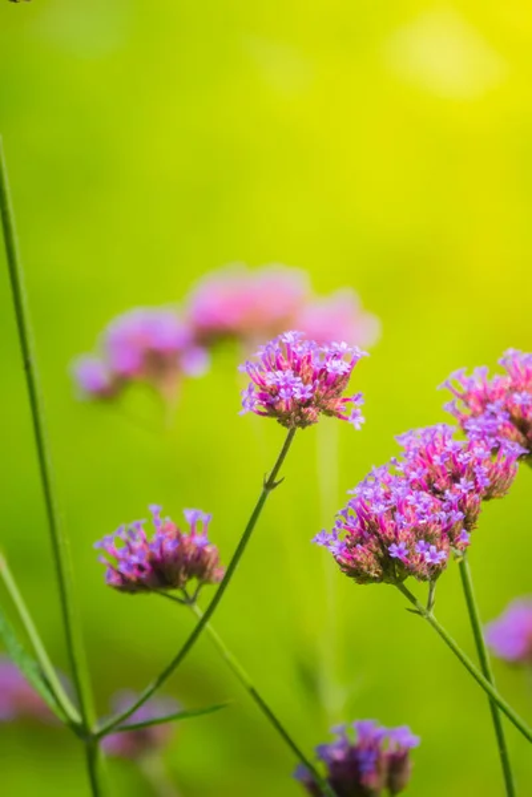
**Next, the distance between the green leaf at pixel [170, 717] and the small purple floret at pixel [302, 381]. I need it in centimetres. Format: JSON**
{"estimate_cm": 8.4}

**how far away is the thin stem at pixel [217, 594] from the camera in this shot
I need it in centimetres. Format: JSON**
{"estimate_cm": 29.3}

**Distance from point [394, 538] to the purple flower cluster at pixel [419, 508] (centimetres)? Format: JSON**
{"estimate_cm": 1.0}

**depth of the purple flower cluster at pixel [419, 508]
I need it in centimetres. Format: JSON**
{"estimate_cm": 28.5}

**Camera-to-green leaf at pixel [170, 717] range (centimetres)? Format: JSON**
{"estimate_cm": 31.7}

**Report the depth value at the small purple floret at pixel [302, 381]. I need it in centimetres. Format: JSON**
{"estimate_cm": 30.4}

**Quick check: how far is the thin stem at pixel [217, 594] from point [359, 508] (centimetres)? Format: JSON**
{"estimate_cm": 3.6}

